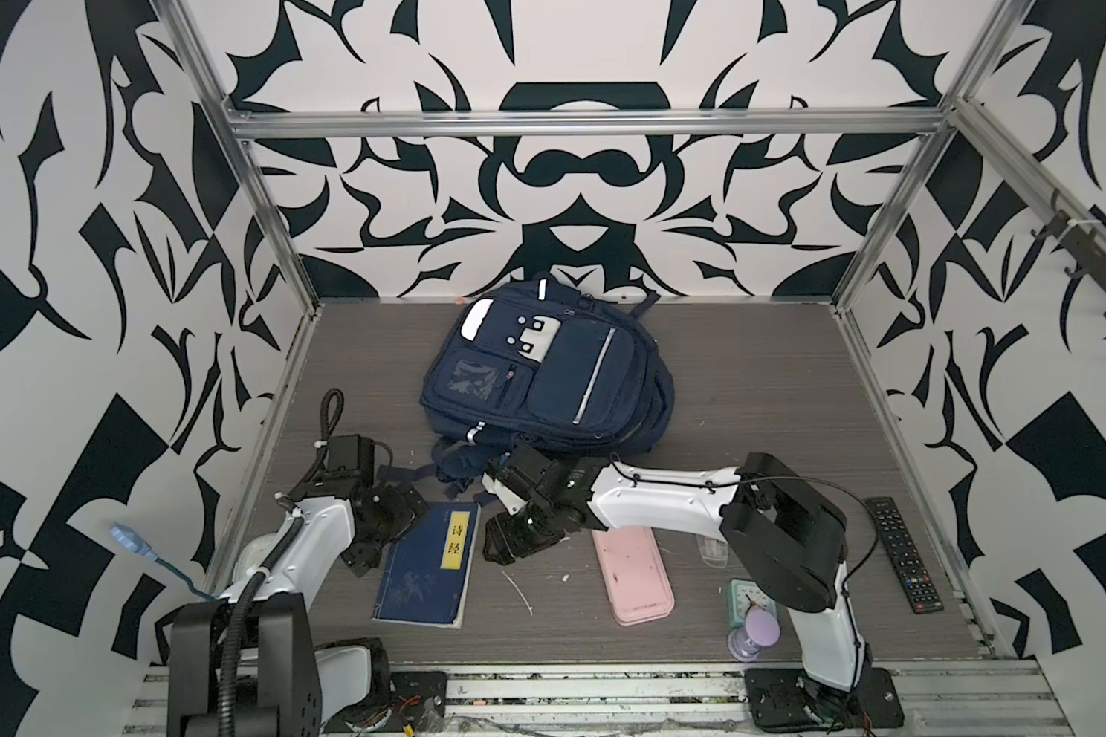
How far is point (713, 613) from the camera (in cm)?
82.9
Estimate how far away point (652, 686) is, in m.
0.771
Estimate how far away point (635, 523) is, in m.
0.630
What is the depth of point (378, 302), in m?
1.291
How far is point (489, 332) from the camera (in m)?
1.121
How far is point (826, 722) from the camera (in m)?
0.725
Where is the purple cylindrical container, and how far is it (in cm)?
(761, 629), 73.1 cm
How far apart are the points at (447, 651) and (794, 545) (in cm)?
53.7
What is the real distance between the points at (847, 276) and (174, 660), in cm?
130.2
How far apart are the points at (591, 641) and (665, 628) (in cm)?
11.0
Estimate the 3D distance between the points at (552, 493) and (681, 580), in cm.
28.0
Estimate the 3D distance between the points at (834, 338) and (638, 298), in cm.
43.1
